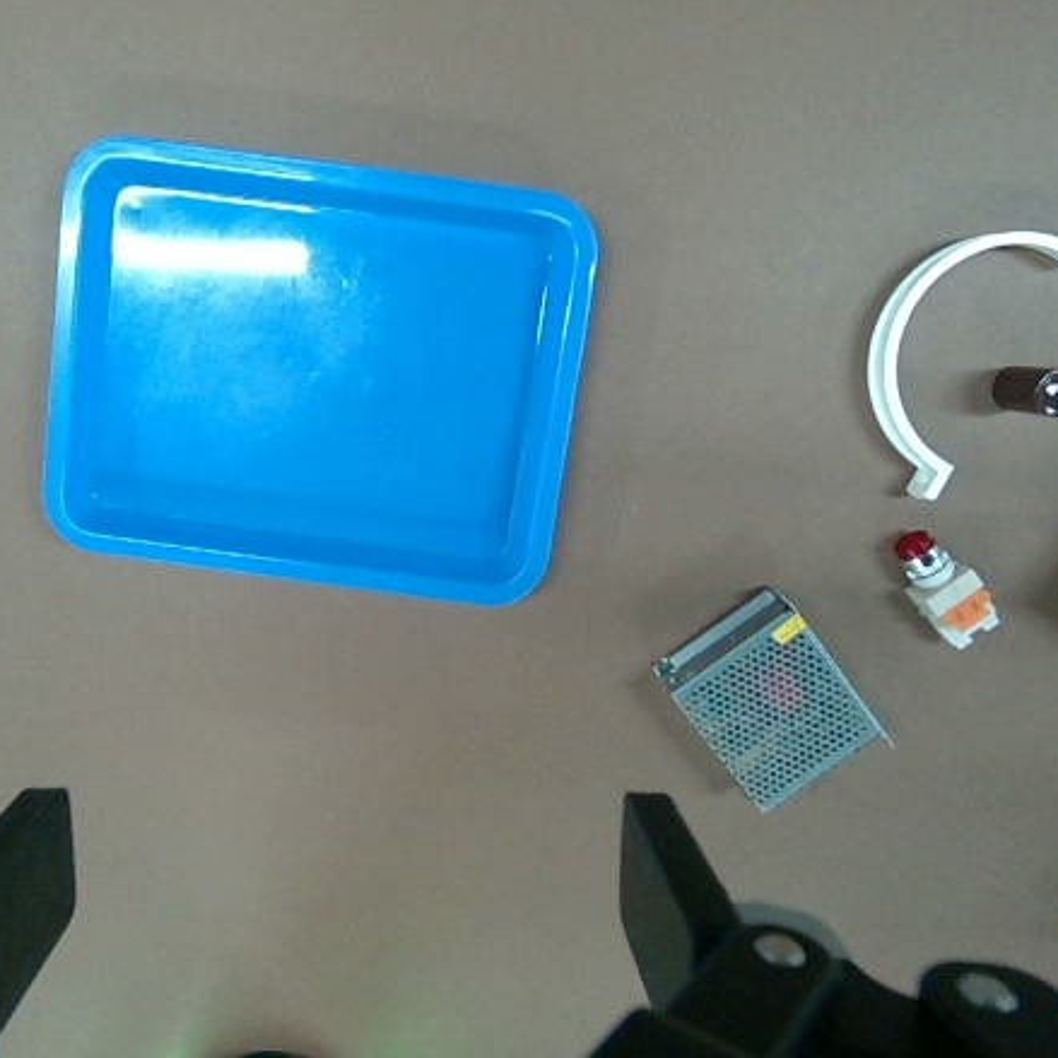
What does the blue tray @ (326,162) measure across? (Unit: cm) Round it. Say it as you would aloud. thirty-three centimetres
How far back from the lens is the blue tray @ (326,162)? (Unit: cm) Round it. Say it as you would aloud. sixty centimetres
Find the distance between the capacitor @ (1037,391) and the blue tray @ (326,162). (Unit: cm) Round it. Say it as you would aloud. forty-seven centimetres
